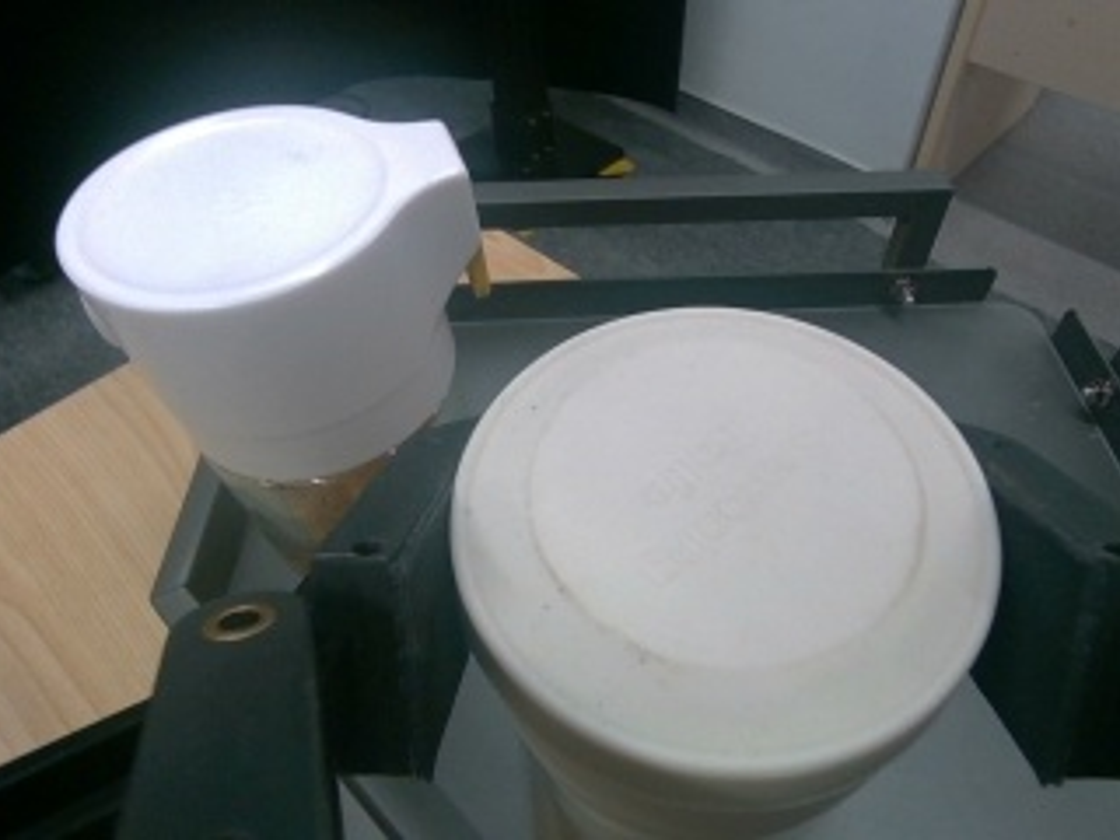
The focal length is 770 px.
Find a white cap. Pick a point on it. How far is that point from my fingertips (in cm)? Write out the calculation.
Where the fingertips would meet: at (695, 466), depth ≈ 11.2 cm
White cap: at (729, 533), depth ≈ 7.9 cm
Forward = object depth − fingertip depth = 7.9 − 11.2 = -3.3 cm
Right of the fingertips ≈ 0.1 cm
Down from the fingertips ≈ 0.5 cm
Total distance = √(forward² + right² + down²) = √((-3.3)² + 0.1² + 0.5²) = 3.3 cm
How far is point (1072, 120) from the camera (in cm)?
196.0
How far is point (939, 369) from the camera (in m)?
0.30
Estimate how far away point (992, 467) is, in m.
0.09
